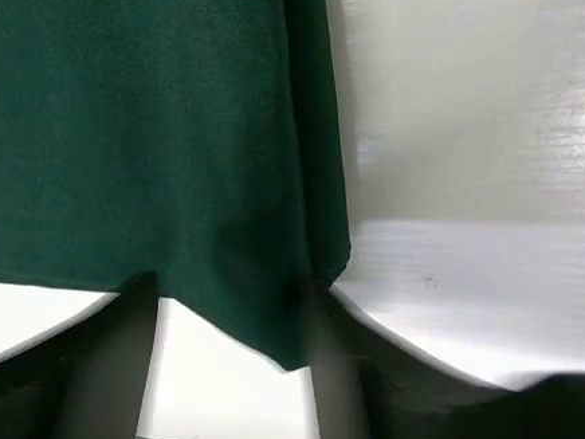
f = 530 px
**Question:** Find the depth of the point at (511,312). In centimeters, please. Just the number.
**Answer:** 16.3

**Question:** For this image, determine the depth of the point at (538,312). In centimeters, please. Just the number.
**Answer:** 16.0

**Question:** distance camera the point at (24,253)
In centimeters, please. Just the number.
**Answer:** 20.8

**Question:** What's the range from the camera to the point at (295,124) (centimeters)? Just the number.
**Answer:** 14.3

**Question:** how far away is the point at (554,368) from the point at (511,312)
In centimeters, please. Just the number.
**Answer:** 2.5

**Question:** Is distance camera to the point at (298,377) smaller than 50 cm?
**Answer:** yes

